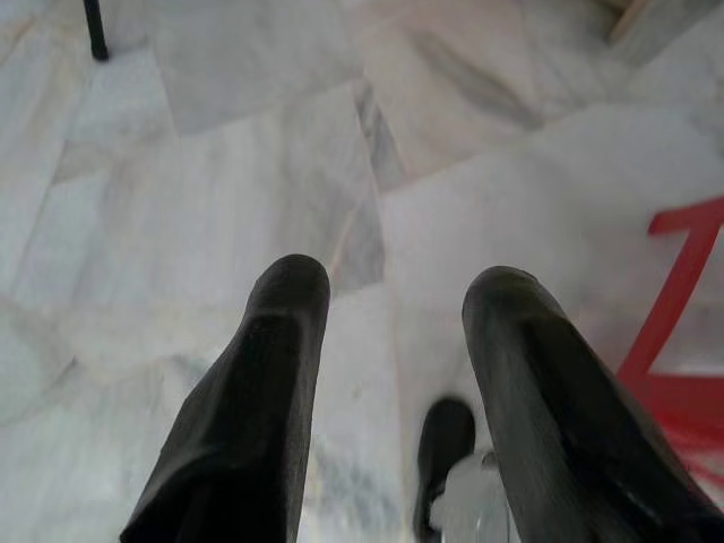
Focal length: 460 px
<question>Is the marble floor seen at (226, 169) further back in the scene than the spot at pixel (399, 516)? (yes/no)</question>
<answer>yes</answer>
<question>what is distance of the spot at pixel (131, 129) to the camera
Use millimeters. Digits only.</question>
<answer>760</answer>
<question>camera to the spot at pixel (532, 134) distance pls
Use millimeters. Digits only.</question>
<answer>721</answer>
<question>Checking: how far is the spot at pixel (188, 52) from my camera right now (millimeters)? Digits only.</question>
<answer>795</answer>
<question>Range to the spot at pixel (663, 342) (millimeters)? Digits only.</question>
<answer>498</answer>
